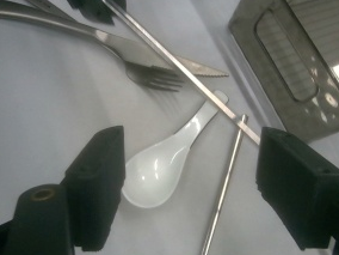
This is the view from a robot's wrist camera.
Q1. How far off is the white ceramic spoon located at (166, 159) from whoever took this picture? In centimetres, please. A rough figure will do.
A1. About 21cm.

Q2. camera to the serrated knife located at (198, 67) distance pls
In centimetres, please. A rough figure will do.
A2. It's about 24cm away.

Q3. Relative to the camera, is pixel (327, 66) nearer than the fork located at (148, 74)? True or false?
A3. True.

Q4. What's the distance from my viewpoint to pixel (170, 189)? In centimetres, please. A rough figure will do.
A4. Approximately 20cm.

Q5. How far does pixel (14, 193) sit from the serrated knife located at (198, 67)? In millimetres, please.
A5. Around 184mm.

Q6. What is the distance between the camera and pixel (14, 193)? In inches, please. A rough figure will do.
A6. It's roughly 8in from the lens.

